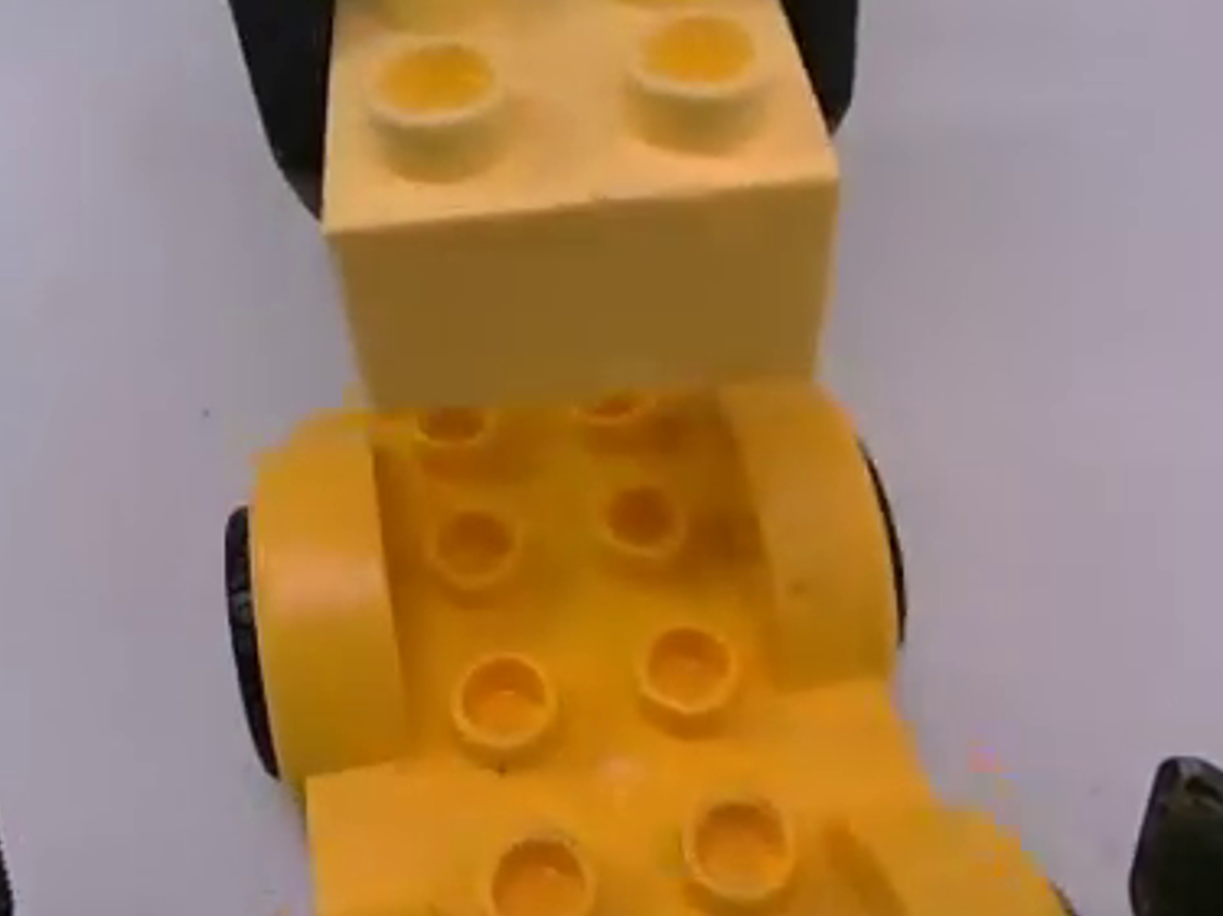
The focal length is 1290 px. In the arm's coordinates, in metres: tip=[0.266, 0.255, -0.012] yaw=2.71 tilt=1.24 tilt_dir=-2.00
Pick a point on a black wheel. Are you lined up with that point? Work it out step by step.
Black wheel: at (242, 634)
Spot straight below the gripper: (564, 874)
Error right in the picture ≈ -0.028 m
Error up in the picture ≈ 0.020 m
Picture right, in the arm's axes = (cos(yaw), sin(yaw)) = (cos(2.71), sin(2.71)) = (-0.908, 0.418)
Picture up, in the arm's axes = (-sin(yaw), cos(yaw)) = (-0.418, -0.908)
Move = error right × picture right + error up × picture up = -0.028 × (-0.908, 0.418) + 0.020 × (-0.418, -0.908) = (0.017, -0.030) m
Goal = tip + move = (0.266, 0.255) + (0.017, -0.030) = (0.283, 0.225) m
Length of the move = √(0.017² + (-0.030)²) = 0.034 m
Lined up (within 0.02 m)? 0.034 ≥ 0.02, so no
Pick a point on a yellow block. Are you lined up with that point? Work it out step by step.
Yellow block: at (650, 885)
Spot straight below the gripper: (564, 874)
Error right in the picture ≈ 0.007 m
Error up in the picture ≈ 0.000 m
Picture right, in the arm's axes = (cos(yaw), sin(yaw)) = (cos(2.71), sin(2.71)) = (-0.908, 0.418)
Picture up, in the arm's axes = (-sin(yaw), cos(yaw)) = (-0.418, -0.908)
Move = error right × picture right + error up × picture up = 0.007 × (-0.908, 0.418) + 0.000 × (-0.418, -0.908) = (-0.006, 0.003) m
Goal = tip + move = (0.266, 0.255) + (-0.006, 0.003) = (0.260, 0.258) m
Length of the move = √((-0.006)² + 0.003²) = 0.007 m
Lined up (within 0.02 m)? 0.007 < 0.02, so yes
